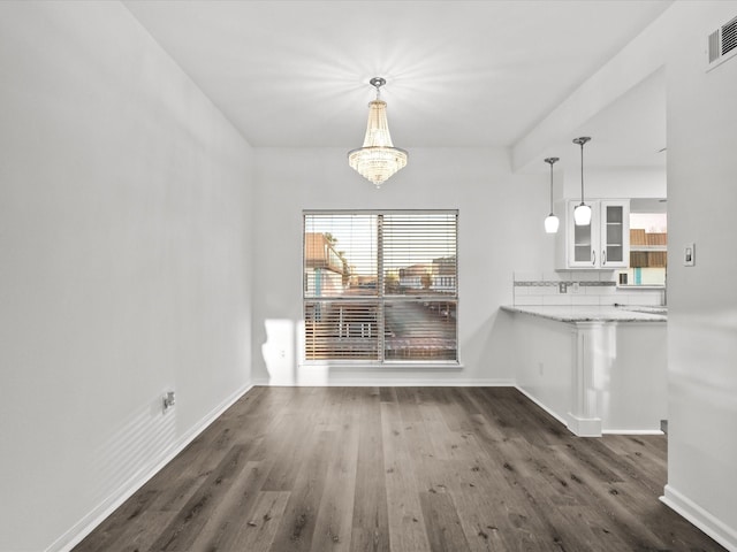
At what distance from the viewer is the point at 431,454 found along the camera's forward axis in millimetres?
3158

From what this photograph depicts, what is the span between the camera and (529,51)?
3045 mm

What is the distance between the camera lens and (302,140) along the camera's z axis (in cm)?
502

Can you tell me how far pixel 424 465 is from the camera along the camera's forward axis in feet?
9.75

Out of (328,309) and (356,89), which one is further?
(328,309)

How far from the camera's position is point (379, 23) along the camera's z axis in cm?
272

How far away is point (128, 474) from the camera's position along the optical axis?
2.58 m

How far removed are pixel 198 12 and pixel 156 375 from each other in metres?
2.31

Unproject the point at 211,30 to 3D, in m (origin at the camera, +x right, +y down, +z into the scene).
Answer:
(-1.00, -1.57, 2.79)

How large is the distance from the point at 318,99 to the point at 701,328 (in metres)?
3.23

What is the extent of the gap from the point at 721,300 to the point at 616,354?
155cm

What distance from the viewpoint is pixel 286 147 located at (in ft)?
17.3

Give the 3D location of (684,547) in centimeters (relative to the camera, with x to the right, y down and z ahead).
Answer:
(149, 129, 206)

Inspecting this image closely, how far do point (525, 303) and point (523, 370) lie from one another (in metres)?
0.82

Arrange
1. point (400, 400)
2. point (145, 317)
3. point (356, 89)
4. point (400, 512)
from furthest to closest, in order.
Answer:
point (400, 400)
point (356, 89)
point (145, 317)
point (400, 512)

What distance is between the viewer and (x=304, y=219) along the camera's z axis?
5336 millimetres

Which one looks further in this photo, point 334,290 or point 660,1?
point 334,290

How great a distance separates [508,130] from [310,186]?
2338 millimetres

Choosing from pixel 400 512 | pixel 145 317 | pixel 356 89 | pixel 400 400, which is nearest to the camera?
pixel 400 512

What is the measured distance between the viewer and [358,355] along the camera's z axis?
5.35 meters

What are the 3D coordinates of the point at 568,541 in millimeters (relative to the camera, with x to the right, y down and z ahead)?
(967, 1285, 2109)

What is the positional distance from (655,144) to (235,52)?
3.91 metres
